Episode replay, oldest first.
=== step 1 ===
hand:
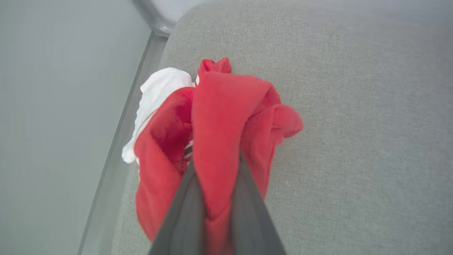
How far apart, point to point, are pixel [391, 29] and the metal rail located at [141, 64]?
659 millimeters.
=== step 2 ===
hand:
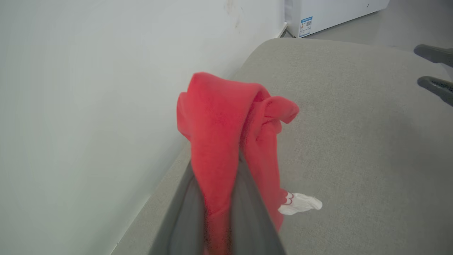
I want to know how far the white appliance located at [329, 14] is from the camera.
1097 millimeters.
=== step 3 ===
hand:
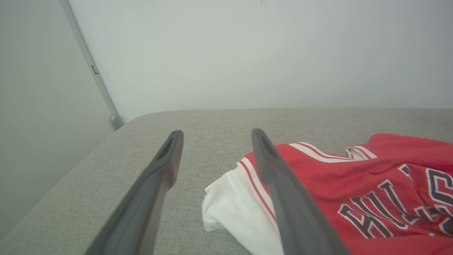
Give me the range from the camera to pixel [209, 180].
264 millimeters.
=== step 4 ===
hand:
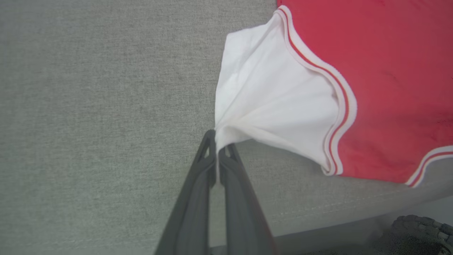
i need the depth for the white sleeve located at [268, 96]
137 millimeters.
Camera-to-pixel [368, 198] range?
145 millimeters.
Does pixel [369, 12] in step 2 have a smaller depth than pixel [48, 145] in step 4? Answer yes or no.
No.
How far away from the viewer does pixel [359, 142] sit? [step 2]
339 millimeters.
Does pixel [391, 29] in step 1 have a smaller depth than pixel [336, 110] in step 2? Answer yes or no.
Yes.
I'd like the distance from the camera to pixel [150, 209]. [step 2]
362 millimeters.
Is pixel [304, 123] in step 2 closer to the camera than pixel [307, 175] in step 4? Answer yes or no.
No.
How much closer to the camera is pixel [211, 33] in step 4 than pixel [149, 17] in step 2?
251 millimeters.
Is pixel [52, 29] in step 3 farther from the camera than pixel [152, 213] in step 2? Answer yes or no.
Yes.
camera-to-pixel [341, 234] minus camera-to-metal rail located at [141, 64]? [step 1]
-400 millimeters.
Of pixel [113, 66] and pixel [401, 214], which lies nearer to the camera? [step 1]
Pixel [401, 214].
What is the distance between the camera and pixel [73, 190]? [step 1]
437 millimeters.
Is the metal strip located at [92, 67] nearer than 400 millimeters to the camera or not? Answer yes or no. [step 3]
No.
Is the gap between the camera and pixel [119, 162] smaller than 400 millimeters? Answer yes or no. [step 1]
No.
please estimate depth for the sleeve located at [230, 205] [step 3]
205 millimeters.
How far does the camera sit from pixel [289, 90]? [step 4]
140 millimeters.
